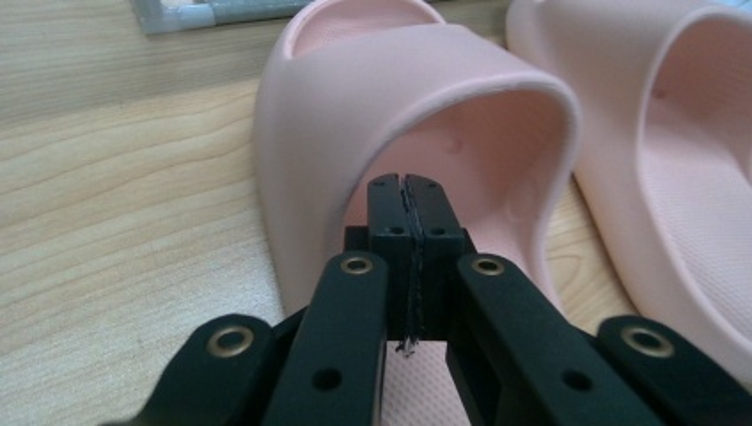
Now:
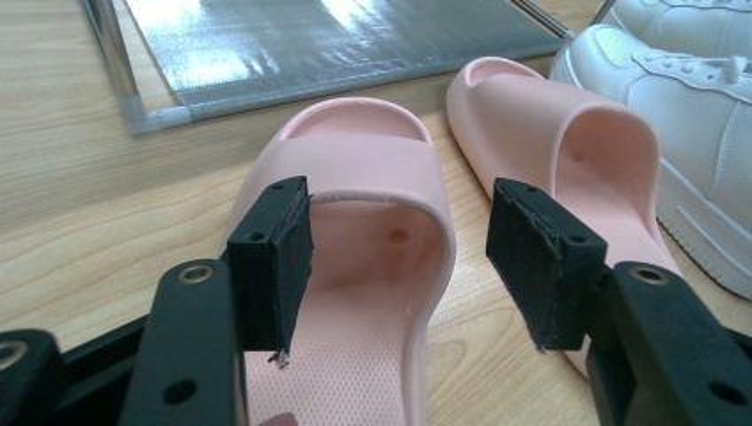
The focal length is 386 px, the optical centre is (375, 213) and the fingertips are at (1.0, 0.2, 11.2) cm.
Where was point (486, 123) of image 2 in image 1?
[561, 49]
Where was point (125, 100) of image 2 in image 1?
out of view
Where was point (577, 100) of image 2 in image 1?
[687, 5]
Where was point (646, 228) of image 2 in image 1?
[744, 174]
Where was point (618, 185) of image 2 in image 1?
[710, 126]
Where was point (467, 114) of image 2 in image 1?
[534, 39]
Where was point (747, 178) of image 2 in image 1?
out of view
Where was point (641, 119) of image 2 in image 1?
out of view
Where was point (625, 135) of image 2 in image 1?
[733, 56]
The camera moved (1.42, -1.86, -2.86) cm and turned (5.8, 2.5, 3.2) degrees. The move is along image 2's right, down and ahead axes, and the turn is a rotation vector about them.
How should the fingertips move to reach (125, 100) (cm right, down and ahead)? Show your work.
In image 1: out of view, so can't triangulate
Estimated depth ≈ 20.7 cm
Right of the camera ≈ -13.6 cm
Down from the camera ≈ -6.1 cm
Offset = (right, down, depth) - fingertips = (-13.6, -6.1, 20.7) - (1.0, 0.2, 11.2) = (-14.6, -6.3, 9.5) cm
Between the fingers? no
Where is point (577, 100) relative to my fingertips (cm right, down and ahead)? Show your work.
In image 1: (687, 5)
Lens distortion: small
Corrected for the turn = (687, 5) rotated by (-5.8, -2.5, -3.2) degrees = (636, 44)
Parallax in x = 636 - 577 = 59 px
Pixels from centre = 636 - 375 = 261 px
Depth = (focal length × move right - pixels from centre × move ahead) / parallax = (386 × 1.42 - 261 × (-2.86)) / 59 = (548.12 - (-746.46)) / 59 = 1294.58 / 59 = 21.9 cm
Right of the camera = (x - centre x) × depth / focal length = (577 - 375) × 21.9 / 386 = 11.5 cm
Down from the camera = (y - centre y) × depth / focal length = (100 - 213) × 21.9 / 386 = -6.4 cm
Offset = (right, down, depth) - fingertips = (11.5, -6.4, 21.9) - (1.0, 0.2, 11.2) = (10.5, -6.6, 10.7) cm
Between the fingers? no
